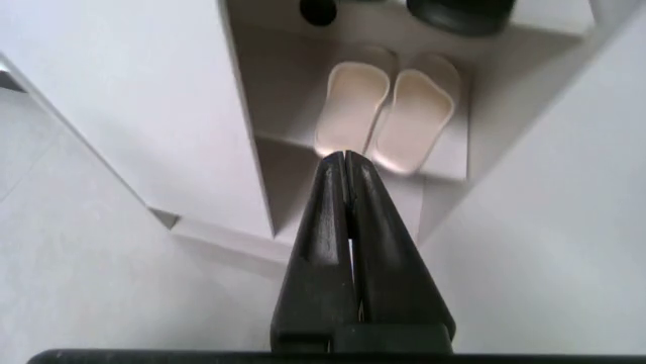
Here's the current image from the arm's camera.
- Compute the depth of the spot at pixel (37, 314) in camera coordinates. Use cm.
= 64.4
- Compute the norm of the vector from the spot at pixel (63, 283) to the spot at pixel (422, 143). Use cm.
= 75.8
- From this vantage point, how far off is the spot at pixel (326, 144), in cm?
= 42.1
- Measure the spot at pixel (447, 118) to the spot at pixel (326, 144), straight line. Use cm.
= 15.9
- Find the depth of the spot at pixel (446, 167). Use cm.
= 42.9
